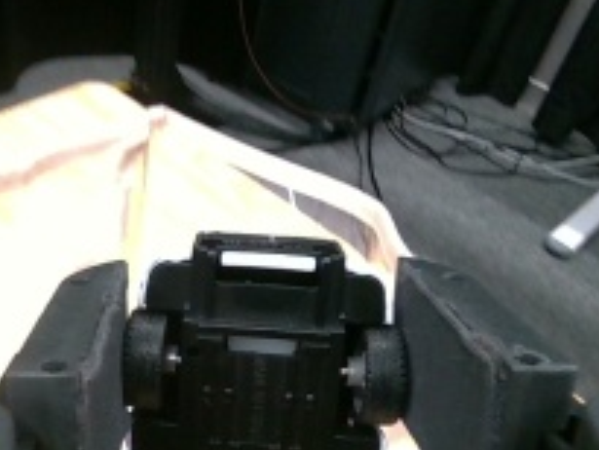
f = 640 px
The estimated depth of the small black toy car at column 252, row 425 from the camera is 3.6 inches.
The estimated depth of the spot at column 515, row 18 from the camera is 78.1 inches.
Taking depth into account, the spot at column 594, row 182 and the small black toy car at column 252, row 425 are 78.0 inches apart.
